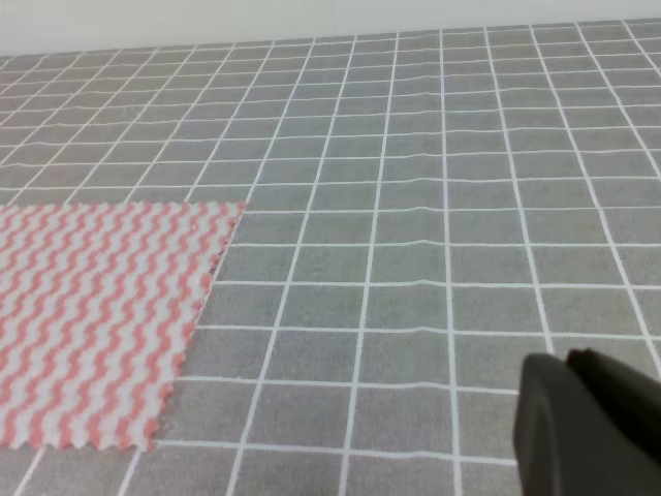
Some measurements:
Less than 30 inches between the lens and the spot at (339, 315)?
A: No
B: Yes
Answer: B
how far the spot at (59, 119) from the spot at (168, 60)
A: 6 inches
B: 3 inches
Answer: A
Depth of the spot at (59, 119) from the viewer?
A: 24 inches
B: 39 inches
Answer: A
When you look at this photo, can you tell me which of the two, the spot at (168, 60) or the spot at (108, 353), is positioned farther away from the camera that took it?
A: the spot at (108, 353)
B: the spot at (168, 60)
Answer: B
